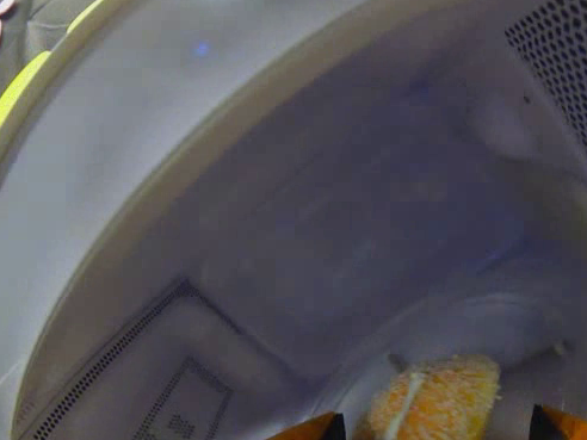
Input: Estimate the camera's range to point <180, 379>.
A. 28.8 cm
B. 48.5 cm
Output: A.
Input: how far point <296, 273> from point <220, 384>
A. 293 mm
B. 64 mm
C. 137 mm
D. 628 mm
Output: C.
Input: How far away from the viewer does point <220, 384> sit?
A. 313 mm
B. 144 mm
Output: A.
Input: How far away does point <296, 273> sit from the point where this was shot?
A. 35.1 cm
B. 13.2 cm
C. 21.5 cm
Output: A.
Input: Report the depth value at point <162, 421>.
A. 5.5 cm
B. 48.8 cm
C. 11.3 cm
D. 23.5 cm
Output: D.
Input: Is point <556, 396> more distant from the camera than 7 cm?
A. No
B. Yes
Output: B.
